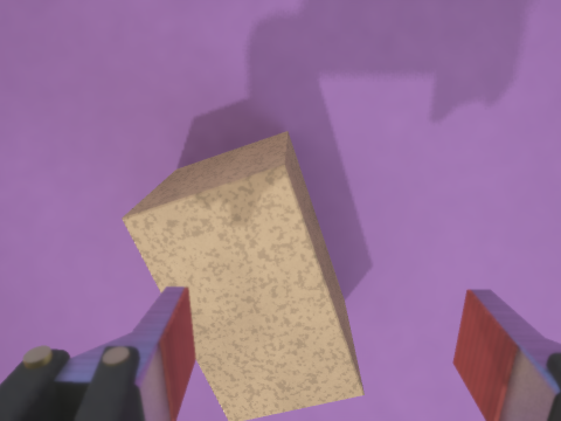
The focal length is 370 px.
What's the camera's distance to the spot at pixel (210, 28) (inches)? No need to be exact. Around 7 inches
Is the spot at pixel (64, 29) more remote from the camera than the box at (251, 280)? Yes
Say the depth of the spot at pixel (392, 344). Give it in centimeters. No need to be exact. Around 25 centimeters
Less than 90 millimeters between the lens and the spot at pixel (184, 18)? No
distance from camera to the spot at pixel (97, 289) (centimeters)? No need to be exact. Around 25 centimeters
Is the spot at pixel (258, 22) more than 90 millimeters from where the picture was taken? Yes
